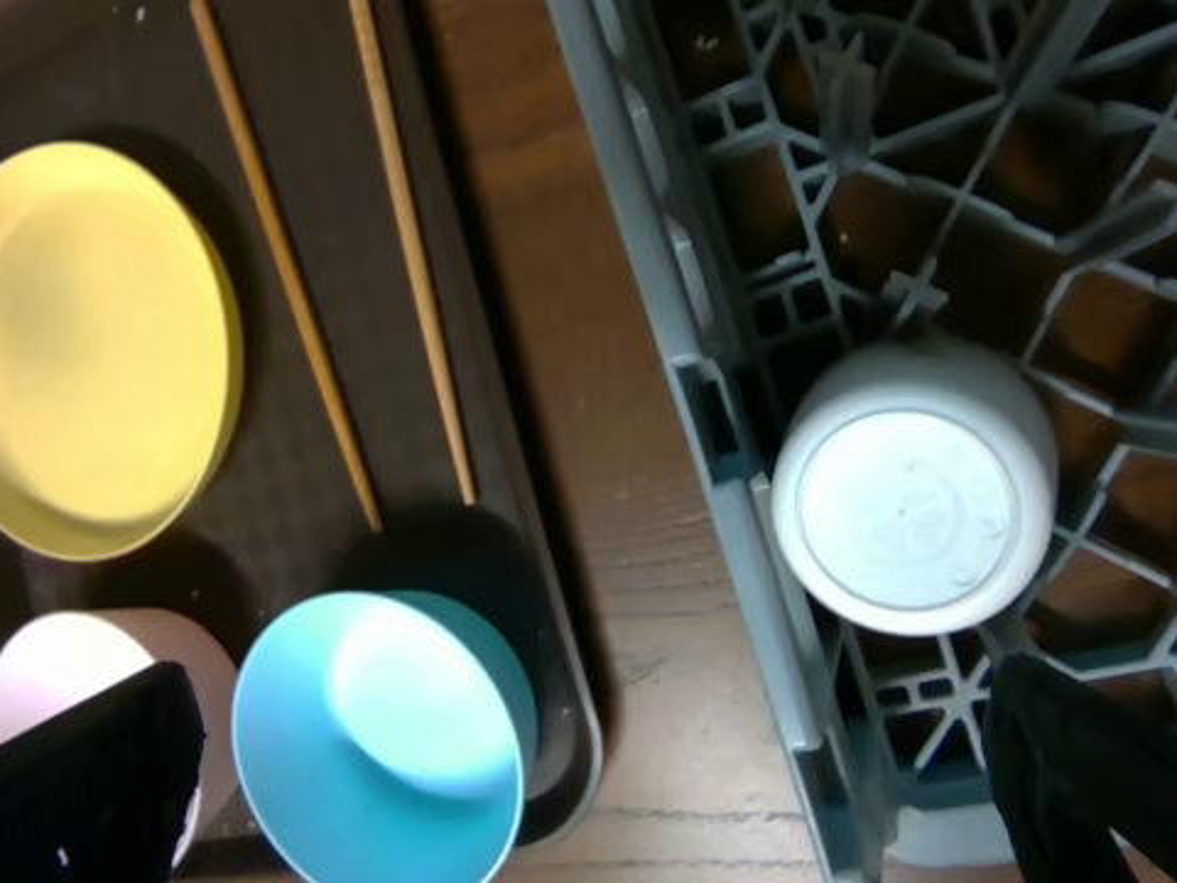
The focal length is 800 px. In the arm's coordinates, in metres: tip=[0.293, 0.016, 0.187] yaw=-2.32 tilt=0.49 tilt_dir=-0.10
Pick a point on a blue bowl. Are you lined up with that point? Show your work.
Blue bowl: at (383, 700)
Spot straight below the gripper: (751, 516)
Error right in the picture ≈ -0.147 m
Error up in the picture ≈ -0.084 m
Picture right, in the arm's axes = (cos(yaw), sin(yaw)) = (cos(-2.32), sin(-2.32)) = (-0.681, -0.732)
Picture up, in the arm's axes = (-sin(yaw), cos(yaw)) = (0.732, -0.681)
Move = error right · picture right + error up · picture up = -0.147 · (-0.681, -0.732) + (-0.084) · (0.732, -0.681) = (0.039, 0.165) m
Goal = tip + move = (0.293, 0.016) + (0.039, 0.165) = (0.332, 0.181) m
Length of the move = √(0.039² + 0.165²) = 0.170 m
Lined up (within 0.02 m)? 0.170 ≥ 0.02, so no
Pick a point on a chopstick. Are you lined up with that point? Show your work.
Chopstick: at (231, 106)
Spot straight below the gripper: (751, 516)
Error right in the picture ≈ -0.215 m
Error up in the picture ≈ 0.163 m
Picture right, in the arm's axes = (cos(yaw), sin(yaw)) = (cos(-2.32), sin(-2.32)) = (-0.681, -0.732)
Picture up, in the arm's axes = (-sin(yaw), cos(yaw)) = (0.732, -0.681)
Move = error right · picture right + error up · picture up = -0.215 · (-0.681, -0.732) + 0.163 · (0.732, -0.681) = (0.266, 0.046) m
Goal = tip + move = (0.293, 0.016) + (0.266, 0.046) = (0.559, 0.062) m
Length of the move = √(0.266² + 0.046²) = 0.270 m
Lined up (within 0.02 m)? 0.270 ≥ 0.02, so no
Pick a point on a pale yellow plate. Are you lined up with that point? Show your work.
Pale yellow plate: at (79, 305)
Spot straight below the gripper: (751, 516)
Error right in the picture ≈ -0.305 m
Error up in the picture ≈ 0.083 m
Picture right, in the arm's axes = (cos(yaw), sin(yaw)) = (cos(-2.32), sin(-2.32)) = (-0.681, -0.732)
Picture up, in the arm's axes = (-sin(yaw), cos(yaw)) = (0.732, -0.681)
Move = error right · picture right + error up · picture up = -0.305 · (-0.681, -0.732) + 0.083 · (0.732, -0.681) = (0.268, 0.167) m
Goal = tip + move = (0.293, 0.016) + (0.268, 0.167) = (0.561, 0.183) m
Length of the move = √(0.268² + 0.167²) = 0.316 m
Lined up (within 0.02 m)? 0.316 ≥ 0.02, so no
